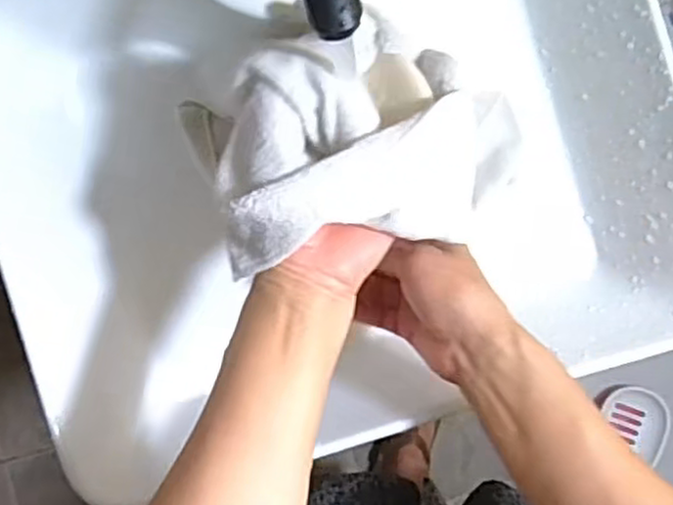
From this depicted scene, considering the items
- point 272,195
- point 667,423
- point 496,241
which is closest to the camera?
point 272,195

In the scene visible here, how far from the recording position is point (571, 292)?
1.896ft

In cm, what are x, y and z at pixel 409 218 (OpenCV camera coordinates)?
(4.1, -1.9, 42.5)

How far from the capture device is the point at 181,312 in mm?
589

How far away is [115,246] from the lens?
58.3cm

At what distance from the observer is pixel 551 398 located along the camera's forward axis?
404mm

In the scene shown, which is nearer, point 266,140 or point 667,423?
point 266,140

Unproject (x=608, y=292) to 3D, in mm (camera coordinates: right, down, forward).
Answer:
(206, 30, 567)

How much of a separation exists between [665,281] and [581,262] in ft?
0.234

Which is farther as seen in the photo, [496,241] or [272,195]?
[496,241]

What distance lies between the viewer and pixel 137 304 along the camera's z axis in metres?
0.584

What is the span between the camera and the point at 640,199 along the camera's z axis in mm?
547

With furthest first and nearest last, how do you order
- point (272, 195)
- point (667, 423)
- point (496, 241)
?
point (667, 423) → point (496, 241) → point (272, 195)

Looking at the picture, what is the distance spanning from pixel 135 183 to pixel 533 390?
348 mm

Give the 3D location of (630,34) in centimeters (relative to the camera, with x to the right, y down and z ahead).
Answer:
(20.3, -15.1, 51.8)

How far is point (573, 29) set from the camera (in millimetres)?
558

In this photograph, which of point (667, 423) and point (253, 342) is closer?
point (253, 342)

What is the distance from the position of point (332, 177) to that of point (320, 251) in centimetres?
4.2

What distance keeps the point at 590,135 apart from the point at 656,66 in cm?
7.8

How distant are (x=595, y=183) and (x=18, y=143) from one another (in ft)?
1.424

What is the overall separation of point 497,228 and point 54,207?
1.113ft

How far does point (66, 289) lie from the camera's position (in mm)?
514

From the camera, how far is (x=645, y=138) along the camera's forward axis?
0.531 meters
